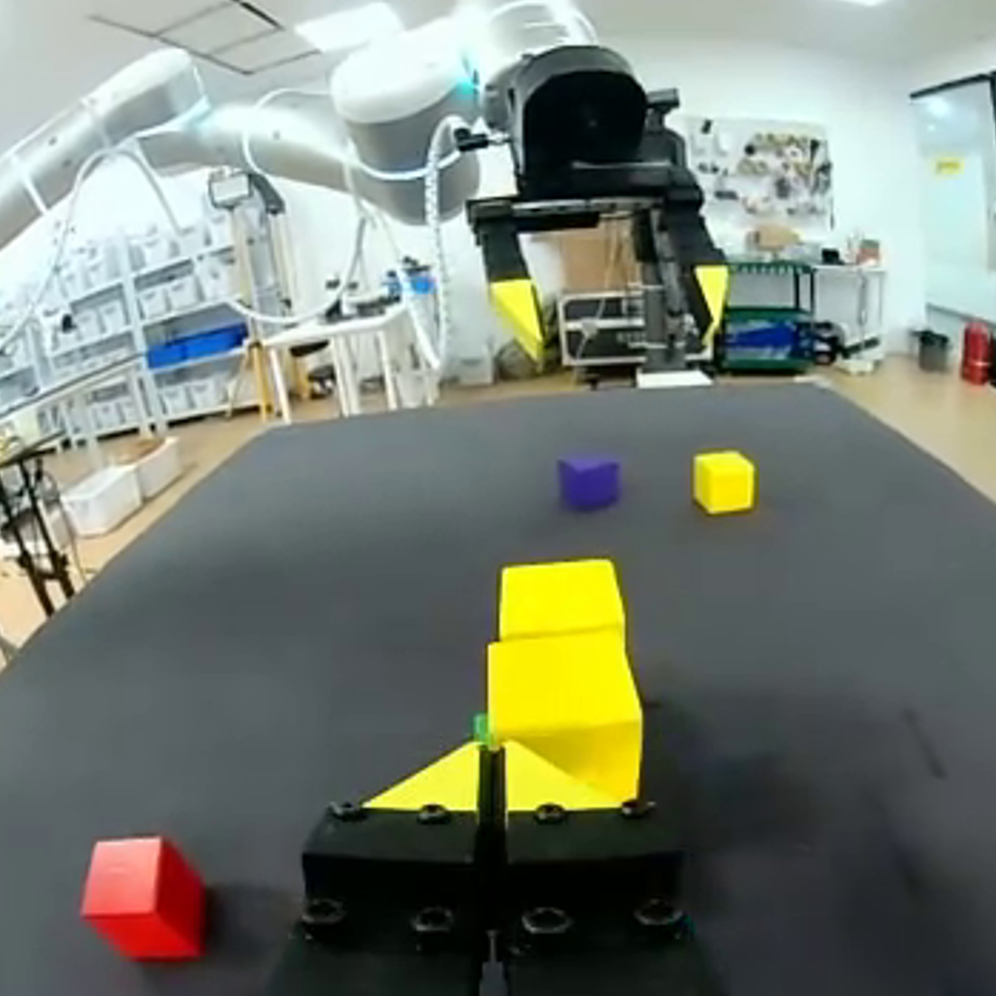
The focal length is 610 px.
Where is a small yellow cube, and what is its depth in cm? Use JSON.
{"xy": [563, 692], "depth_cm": 12.0}
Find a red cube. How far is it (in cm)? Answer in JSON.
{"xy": [144, 894], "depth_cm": 12.7}
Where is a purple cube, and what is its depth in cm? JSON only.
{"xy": [589, 478], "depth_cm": 39.1}
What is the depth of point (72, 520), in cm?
241.7
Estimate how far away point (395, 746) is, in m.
0.224
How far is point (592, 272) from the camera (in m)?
3.620
